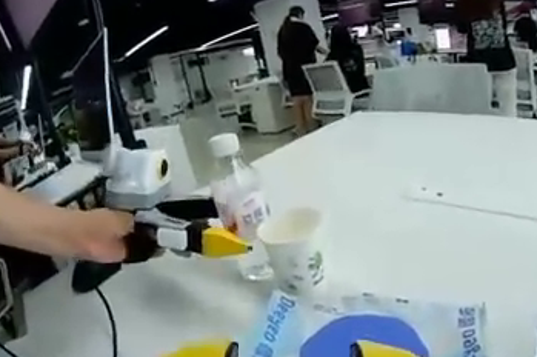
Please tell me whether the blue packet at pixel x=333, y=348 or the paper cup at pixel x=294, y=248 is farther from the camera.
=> The paper cup
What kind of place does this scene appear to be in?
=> It appears to be an open-plan office or workspace with people in the background.
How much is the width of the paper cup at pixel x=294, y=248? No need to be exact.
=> 5 centimetres
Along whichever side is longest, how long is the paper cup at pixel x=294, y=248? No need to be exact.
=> 9 centimetres
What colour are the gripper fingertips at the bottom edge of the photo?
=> Yellow
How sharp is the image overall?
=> Somewhat blurry and low resolution
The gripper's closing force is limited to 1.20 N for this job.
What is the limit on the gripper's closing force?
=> The closing force is limited to 1.20 N.
